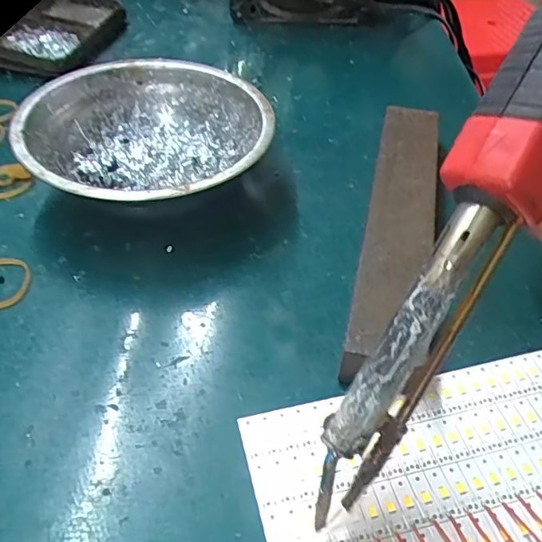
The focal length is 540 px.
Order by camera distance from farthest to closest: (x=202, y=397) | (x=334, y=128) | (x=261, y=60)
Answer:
(x=261, y=60) > (x=334, y=128) > (x=202, y=397)

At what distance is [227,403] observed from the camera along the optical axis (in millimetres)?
205

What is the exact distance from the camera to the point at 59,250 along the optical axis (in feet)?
0.859

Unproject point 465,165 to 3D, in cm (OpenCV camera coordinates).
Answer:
(5.7, -3.1, 15.8)

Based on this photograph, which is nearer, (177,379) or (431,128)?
(177,379)

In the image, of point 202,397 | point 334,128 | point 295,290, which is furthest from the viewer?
point 334,128

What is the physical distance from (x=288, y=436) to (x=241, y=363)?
3.6 centimetres

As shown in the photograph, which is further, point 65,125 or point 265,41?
point 265,41

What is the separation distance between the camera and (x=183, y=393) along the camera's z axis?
20.7 centimetres

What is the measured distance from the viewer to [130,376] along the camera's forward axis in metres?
0.212

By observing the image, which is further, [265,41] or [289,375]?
[265,41]

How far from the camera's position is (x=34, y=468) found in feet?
0.609

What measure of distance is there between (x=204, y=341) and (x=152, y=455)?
0.169 ft

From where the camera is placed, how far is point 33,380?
0.211 meters

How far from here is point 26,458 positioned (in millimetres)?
188

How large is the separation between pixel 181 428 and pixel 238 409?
0.022 m

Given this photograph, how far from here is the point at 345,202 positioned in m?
0.294

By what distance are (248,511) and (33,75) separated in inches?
13.16

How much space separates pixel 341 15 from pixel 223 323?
334 mm

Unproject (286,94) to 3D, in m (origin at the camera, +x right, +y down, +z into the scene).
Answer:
(0.010, -0.121, 0.372)

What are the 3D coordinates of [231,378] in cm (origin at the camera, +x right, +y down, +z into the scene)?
(-1.5, 4.2, 21.2)

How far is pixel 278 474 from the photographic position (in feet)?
0.609

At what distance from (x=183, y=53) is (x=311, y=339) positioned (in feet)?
0.965
